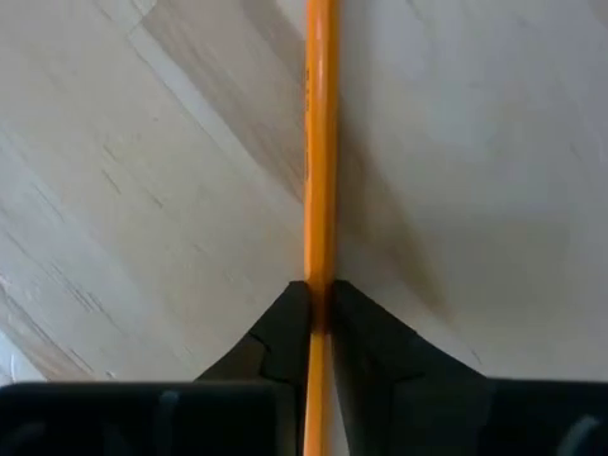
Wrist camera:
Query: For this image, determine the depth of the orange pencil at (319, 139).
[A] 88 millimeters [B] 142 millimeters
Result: A
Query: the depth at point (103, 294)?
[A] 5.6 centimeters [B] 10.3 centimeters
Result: B
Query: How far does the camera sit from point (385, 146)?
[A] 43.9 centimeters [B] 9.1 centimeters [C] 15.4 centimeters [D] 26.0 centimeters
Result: B
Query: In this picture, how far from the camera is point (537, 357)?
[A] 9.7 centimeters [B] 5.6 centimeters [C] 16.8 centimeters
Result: A
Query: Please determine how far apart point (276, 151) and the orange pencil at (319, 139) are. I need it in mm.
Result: 11 millimeters
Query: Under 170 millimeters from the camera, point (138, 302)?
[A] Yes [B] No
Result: A
